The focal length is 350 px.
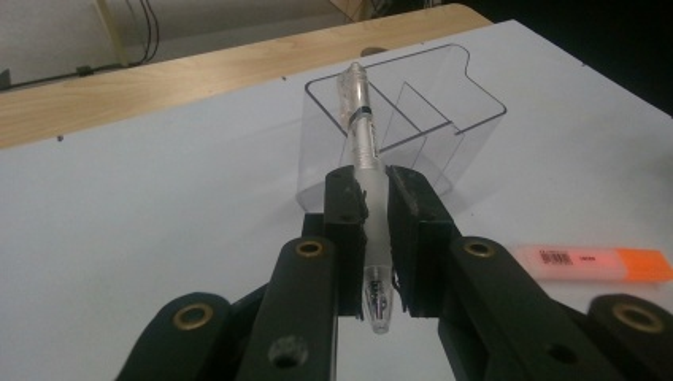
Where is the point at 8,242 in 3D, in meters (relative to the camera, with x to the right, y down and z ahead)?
(-0.207, 0.032, 0.216)

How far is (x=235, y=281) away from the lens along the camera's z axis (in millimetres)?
221

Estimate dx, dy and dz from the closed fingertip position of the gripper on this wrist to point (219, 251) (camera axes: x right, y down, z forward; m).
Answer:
(-0.089, 0.039, 0.120)

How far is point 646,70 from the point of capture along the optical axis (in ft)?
2.694

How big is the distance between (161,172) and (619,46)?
1.090m

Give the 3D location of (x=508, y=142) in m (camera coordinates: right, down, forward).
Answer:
(0.174, -0.049, 0.348)

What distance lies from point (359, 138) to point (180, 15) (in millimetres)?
1937

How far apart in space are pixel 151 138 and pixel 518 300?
0.977 ft

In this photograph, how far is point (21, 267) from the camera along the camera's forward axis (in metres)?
0.207

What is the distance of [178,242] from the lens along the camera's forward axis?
0.232 meters

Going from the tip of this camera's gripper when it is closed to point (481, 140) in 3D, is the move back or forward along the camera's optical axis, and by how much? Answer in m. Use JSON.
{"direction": "forward", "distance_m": 0.130}

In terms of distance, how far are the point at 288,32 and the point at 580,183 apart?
1660mm

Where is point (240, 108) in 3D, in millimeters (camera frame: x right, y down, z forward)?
(-90, -76, 321)

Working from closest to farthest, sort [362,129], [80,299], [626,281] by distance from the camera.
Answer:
[362,129] → [80,299] → [626,281]

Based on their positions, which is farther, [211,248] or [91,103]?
[91,103]

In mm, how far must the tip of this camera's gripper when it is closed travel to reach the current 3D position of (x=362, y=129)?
24

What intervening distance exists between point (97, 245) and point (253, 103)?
0.575 ft

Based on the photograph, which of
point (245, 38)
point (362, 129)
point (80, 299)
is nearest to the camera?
point (362, 129)

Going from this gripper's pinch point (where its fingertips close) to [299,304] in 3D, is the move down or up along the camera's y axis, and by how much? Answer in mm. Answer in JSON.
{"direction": "down", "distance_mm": 18}

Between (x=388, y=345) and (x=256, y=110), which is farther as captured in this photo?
(x=256, y=110)

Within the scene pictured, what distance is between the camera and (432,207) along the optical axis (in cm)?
8.3

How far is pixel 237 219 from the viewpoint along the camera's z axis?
0.249 meters

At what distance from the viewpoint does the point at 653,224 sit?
0.998 ft

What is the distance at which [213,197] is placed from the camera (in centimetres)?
25.8

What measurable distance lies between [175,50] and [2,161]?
4.767ft

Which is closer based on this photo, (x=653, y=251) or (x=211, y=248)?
(x=211, y=248)

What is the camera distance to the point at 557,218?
0.294 meters
